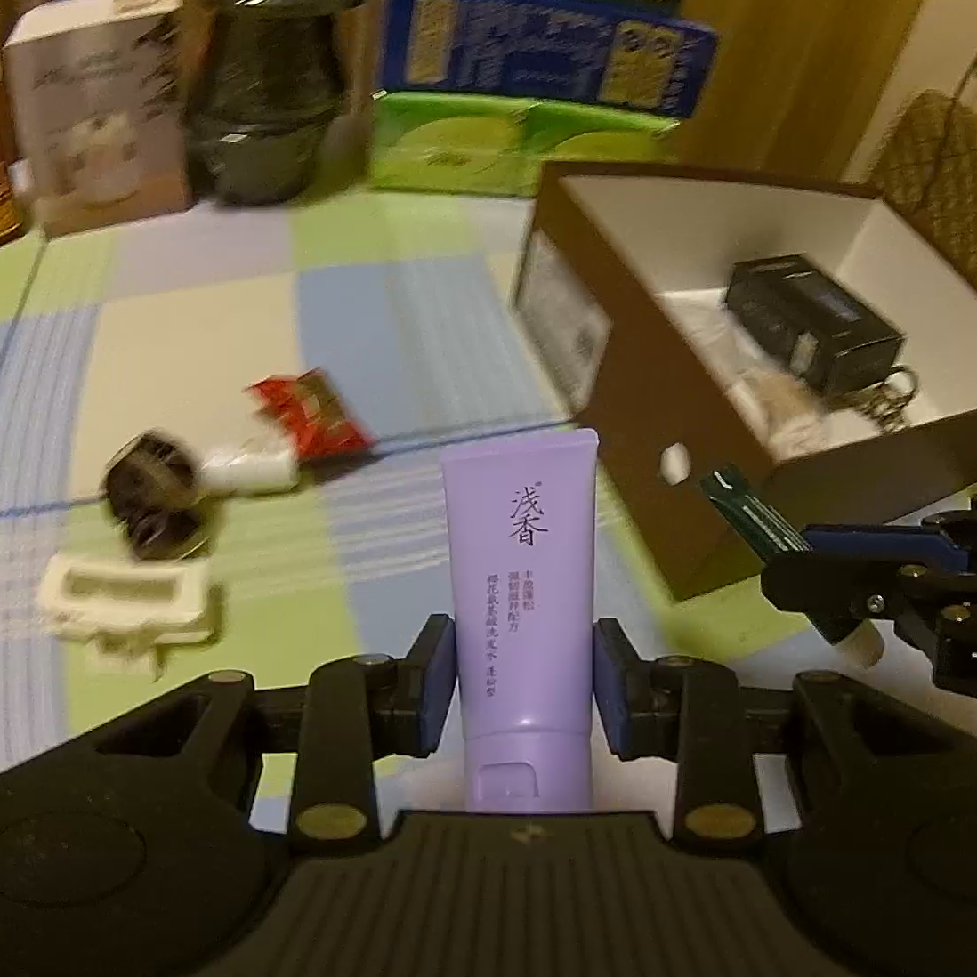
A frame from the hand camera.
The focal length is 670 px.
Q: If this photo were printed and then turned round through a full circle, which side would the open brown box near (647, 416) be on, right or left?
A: right
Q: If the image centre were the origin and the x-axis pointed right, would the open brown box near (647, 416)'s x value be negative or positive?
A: positive
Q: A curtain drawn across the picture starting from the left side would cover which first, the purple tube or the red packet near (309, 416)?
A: the red packet
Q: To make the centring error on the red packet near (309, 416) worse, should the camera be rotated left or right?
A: right
